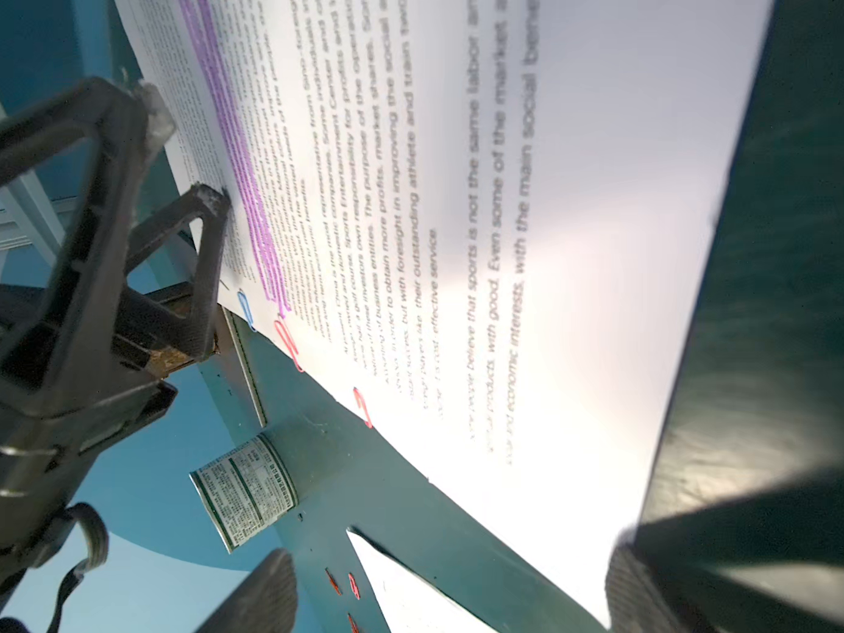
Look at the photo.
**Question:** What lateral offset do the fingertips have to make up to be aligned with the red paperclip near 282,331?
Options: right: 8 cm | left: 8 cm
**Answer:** left: 8 cm

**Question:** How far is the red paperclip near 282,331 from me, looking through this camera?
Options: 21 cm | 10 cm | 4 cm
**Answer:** 21 cm

